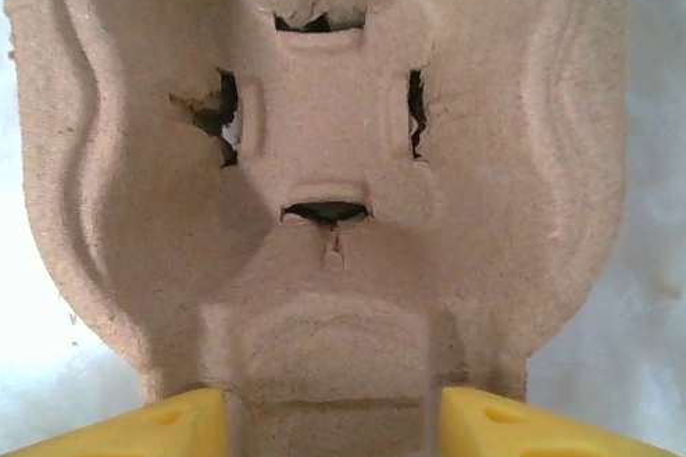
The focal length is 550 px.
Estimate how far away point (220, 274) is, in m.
0.105
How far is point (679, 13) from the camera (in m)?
0.173
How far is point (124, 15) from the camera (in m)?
0.098
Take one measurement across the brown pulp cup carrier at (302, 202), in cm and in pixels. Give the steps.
Physical size ≈ 10.2 cm
Opposite edges: (25, 202), (622, 202)
Size in pixels = 622 - 25 = 597 px
